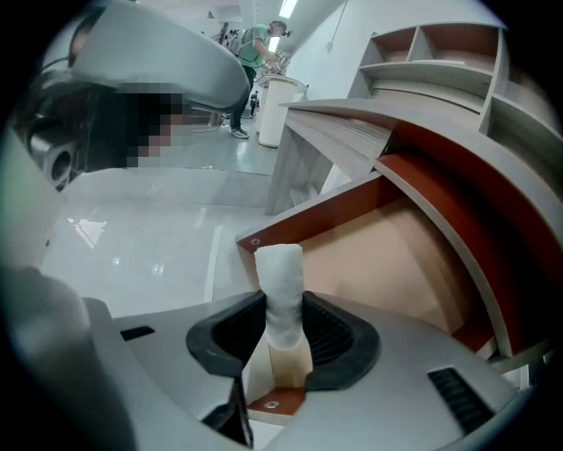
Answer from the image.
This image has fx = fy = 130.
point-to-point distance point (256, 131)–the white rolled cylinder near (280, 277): 2.425 meters
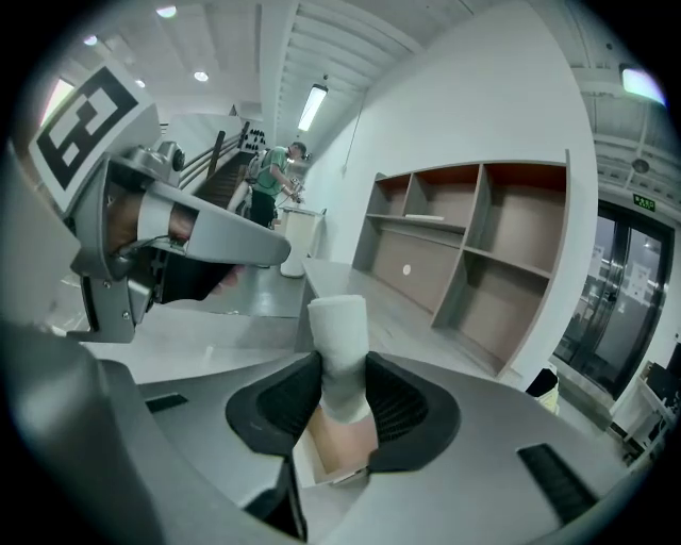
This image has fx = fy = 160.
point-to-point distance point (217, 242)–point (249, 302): 1.147 meters
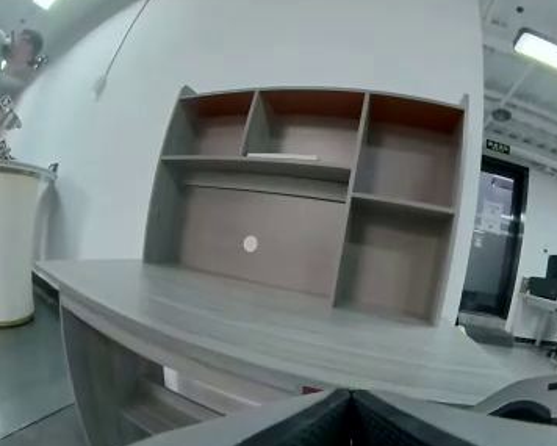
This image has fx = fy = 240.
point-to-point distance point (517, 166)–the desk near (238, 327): 4.244 meters
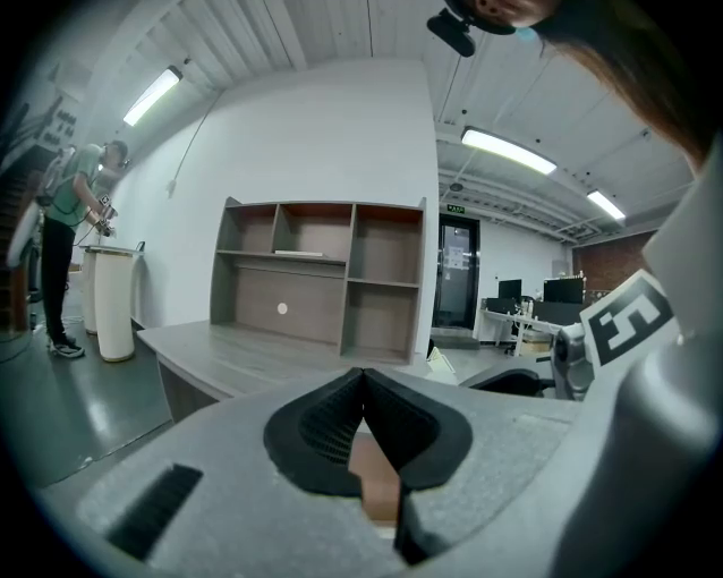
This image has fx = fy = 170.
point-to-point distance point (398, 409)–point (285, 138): 1.196 meters
